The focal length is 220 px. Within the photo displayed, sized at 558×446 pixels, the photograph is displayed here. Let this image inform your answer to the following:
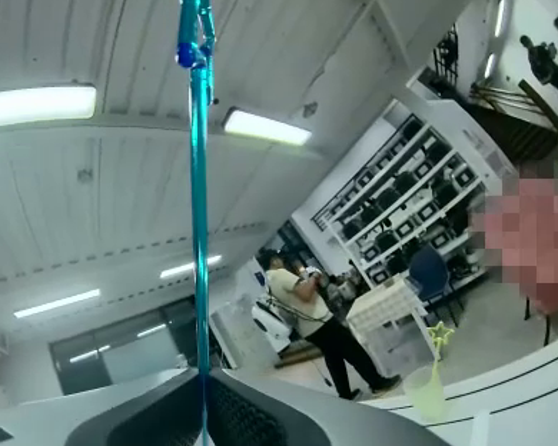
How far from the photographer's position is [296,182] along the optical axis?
13.390 feet

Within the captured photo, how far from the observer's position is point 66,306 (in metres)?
2.37

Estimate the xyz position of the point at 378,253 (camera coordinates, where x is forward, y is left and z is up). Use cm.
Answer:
(308.4, -140.8, -39.3)

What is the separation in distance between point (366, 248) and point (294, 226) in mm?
5239

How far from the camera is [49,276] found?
1651 millimetres

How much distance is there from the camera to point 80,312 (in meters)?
2.79

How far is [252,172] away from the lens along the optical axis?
3014 millimetres

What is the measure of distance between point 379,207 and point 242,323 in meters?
3.69

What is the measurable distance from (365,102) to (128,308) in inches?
228.69

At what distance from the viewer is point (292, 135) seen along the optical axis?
2323 mm

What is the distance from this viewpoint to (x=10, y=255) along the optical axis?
1123 millimetres

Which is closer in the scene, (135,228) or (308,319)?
(308,319)

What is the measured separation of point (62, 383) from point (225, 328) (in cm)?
362.4

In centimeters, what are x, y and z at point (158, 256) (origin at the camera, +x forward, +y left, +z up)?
(282.5, 176.1, -46.5)

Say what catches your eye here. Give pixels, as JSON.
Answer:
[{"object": "blue star stick", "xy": [195, 209]}, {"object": "cup", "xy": [429, 386]}]

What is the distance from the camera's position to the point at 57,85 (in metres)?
0.65

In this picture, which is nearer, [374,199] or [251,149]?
[251,149]
